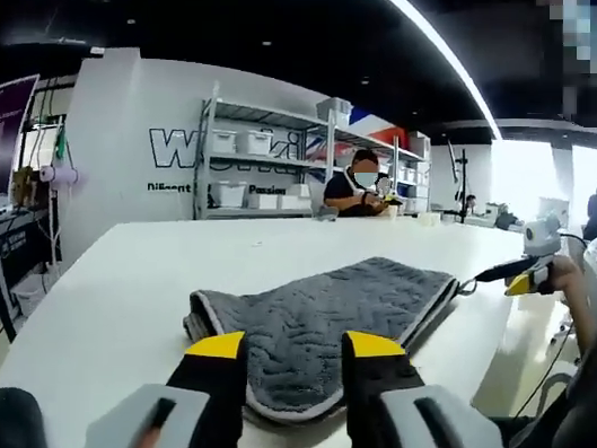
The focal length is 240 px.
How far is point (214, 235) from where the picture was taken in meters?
0.796

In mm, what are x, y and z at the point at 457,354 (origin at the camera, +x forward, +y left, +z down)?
(186, -171, 142)

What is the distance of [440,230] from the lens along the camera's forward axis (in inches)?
44.90

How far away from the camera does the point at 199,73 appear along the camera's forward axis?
2332 mm

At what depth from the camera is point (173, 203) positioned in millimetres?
2411

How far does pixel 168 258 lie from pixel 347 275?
0.399 meters

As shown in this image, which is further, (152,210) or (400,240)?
(152,210)

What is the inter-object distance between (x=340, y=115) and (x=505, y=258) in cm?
285.9

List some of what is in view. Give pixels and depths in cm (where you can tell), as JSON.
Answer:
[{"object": "white worktop", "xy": [96, 290]}, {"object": "shelving rack", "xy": [260, 155], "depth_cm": 227.6}, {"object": "seated person", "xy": [358, 189], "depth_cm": 180.8}, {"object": "grey towel", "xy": [322, 318], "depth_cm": 21.5}]

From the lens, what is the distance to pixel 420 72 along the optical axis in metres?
2.683

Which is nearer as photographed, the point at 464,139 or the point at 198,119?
the point at 198,119

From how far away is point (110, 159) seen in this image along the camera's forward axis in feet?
6.147

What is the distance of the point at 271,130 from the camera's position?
9.846 ft

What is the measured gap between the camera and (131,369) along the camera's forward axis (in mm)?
147

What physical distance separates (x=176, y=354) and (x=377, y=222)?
4.336ft

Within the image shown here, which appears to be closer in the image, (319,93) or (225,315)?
(225,315)

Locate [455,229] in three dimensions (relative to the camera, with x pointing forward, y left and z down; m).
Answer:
(1.207, -0.941, 0.033)

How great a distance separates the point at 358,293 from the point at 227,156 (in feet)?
6.917
